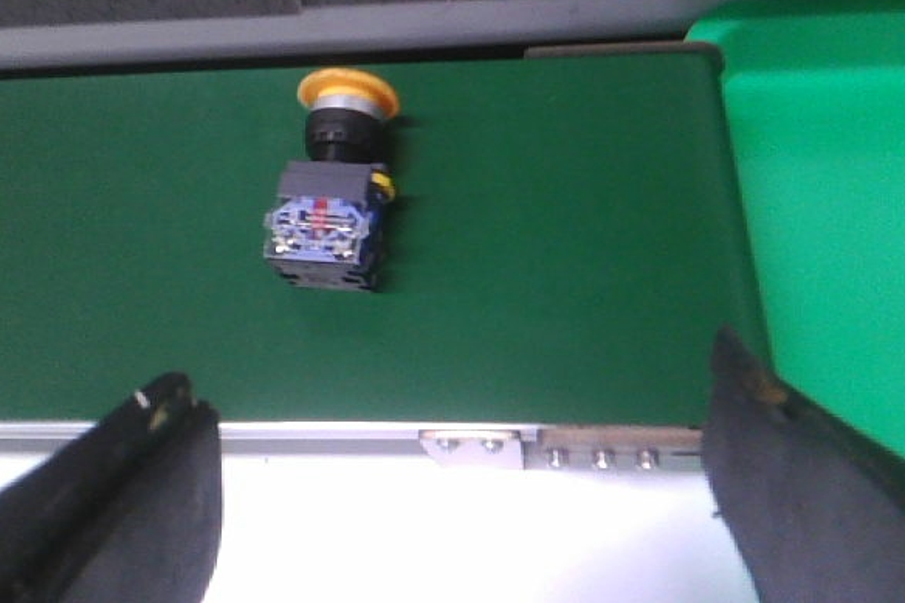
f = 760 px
Q: Along the gripper's pointing direction, would the bright green tray near x=832, y=79 lie beyond a 61 cm advance? Answer yes or no.
A: no
Q: What translation, sideways and vertical only, points the jaws at the bright green tray near x=832, y=79?
A: 18.6 cm right, then 0.0 cm up
